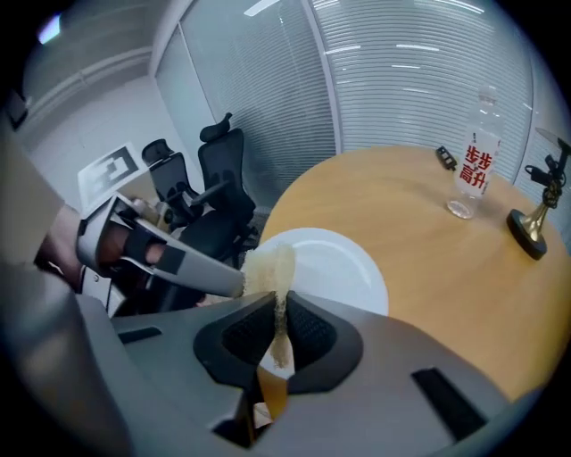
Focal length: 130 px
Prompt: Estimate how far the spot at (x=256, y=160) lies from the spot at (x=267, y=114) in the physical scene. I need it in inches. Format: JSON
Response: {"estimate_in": 17.1}

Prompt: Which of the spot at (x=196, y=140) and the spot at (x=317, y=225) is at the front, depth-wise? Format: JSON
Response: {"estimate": "spot at (x=317, y=225)"}

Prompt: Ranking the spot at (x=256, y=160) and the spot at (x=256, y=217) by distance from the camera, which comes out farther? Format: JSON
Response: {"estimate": "spot at (x=256, y=217)"}

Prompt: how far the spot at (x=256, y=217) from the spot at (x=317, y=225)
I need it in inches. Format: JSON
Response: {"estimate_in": 65.3}

